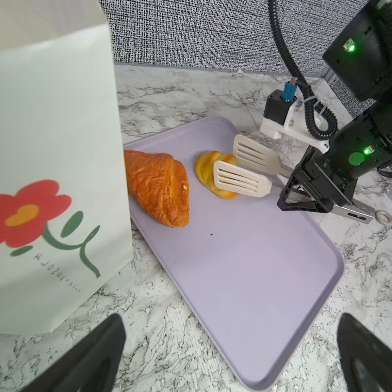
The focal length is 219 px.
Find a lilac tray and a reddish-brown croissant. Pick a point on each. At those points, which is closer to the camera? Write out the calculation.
Lilac tray: at (244, 271), depth ≈ 33.6 cm
Reddish-brown croissant: at (158, 188), depth ≈ 30.3 cm
Comparison: 30.3 < 33.6
Answer: reddish-brown croissant
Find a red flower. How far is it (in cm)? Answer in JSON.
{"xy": [7, 218], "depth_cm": 9.3}
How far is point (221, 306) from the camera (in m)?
0.302
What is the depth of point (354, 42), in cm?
18.6
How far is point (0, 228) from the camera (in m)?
0.094
